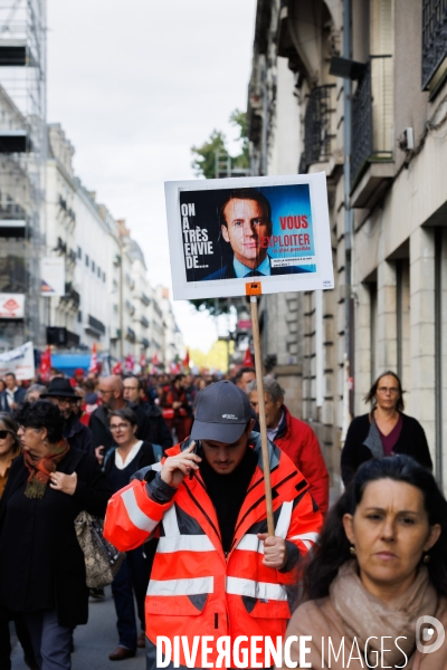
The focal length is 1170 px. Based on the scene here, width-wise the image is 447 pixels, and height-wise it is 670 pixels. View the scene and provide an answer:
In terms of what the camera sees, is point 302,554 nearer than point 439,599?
No

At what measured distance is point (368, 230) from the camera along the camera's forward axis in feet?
51.5

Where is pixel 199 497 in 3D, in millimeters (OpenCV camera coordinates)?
(-85, 574, 4148)

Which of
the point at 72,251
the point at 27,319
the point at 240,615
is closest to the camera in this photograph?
the point at 240,615

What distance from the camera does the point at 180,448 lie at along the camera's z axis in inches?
171

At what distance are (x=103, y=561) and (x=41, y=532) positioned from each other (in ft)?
1.55

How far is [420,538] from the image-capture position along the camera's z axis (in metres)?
2.93

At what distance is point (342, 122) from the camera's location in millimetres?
17922

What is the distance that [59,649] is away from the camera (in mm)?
5996

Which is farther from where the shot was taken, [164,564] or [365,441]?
[365,441]

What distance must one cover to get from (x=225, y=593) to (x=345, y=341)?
1320cm

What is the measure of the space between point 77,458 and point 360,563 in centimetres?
362

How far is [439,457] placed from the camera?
1103cm

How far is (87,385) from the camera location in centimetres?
1812

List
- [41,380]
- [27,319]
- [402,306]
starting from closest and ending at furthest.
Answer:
[402,306], [41,380], [27,319]

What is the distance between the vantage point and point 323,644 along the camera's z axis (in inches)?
112

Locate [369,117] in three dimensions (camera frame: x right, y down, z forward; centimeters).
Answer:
(170, -253, 1368)

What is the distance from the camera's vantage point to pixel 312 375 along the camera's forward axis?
24203 millimetres

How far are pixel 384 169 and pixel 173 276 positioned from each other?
875 cm

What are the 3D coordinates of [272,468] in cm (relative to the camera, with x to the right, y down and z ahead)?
(18, 49, 427)

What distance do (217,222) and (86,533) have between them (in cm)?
237

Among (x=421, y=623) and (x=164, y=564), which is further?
(x=164, y=564)

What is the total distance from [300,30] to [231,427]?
1849 centimetres
